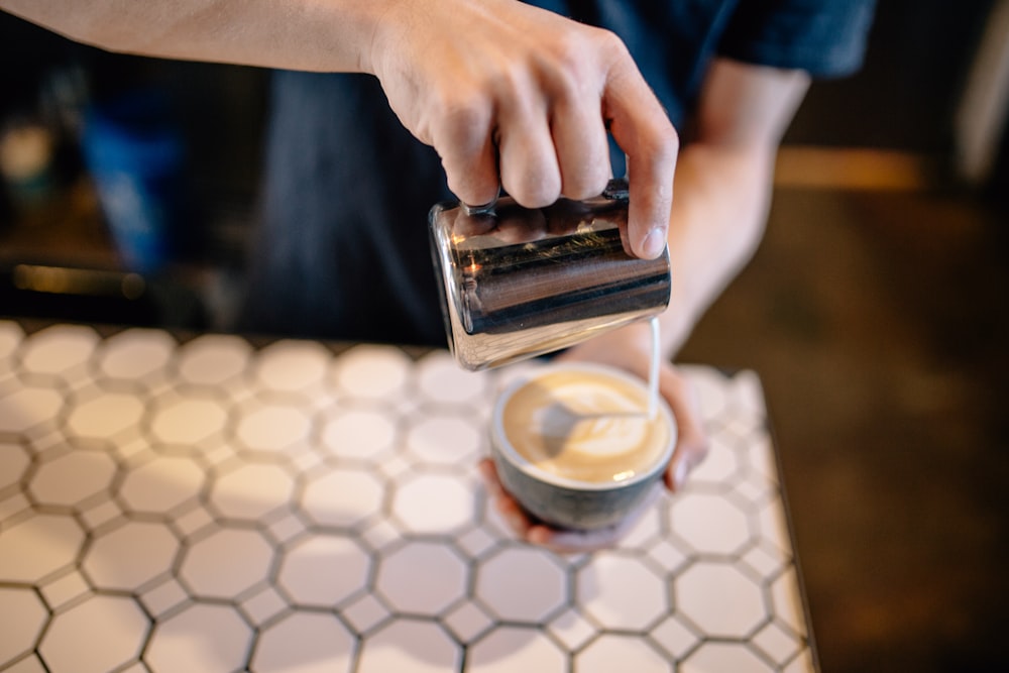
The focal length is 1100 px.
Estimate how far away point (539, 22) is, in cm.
45.7
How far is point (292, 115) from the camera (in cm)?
76.4
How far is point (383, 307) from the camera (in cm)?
79.9
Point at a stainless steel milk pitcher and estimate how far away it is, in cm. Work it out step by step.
Pixel: (539, 275)
Edges: (440, 286), (668, 263)
Size in the image = sqrt((668 - 440)**2 + (286 - 263)**2) = 229 px
True size ~ 10.1 cm
Depth = focal length * true size / size in the image = 1100 * 10.1 / 229 = 48.5 cm
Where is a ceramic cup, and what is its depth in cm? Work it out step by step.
Pixel: (580, 444)
Edges: (491, 434), (671, 454)
Size in the image = sqrt((671 - 491)**2 + (454 - 434)**2) = 181 px
True size ~ 9.2 cm
Depth = focal length * true size / size in the image = 1100 * 9.2 / 181 = 55.9 cm
